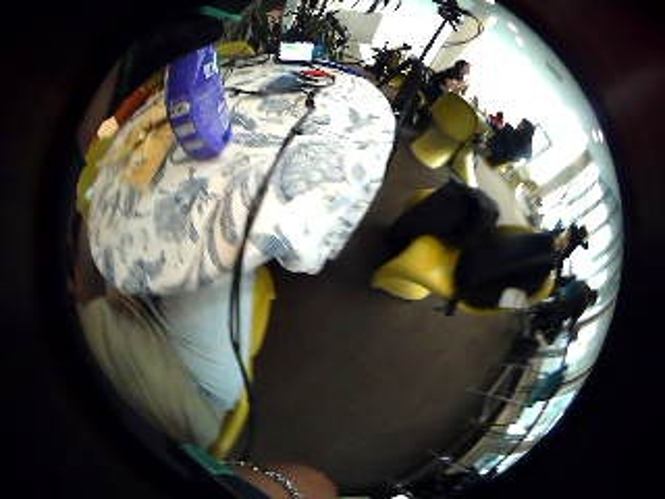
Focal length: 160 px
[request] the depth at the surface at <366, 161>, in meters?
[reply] 0.212
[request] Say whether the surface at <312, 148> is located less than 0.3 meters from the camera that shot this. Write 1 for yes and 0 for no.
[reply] 1
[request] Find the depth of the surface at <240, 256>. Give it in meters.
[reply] 0.131
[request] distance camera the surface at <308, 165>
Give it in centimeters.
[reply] 18.1
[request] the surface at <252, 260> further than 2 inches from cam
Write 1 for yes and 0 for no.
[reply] 1
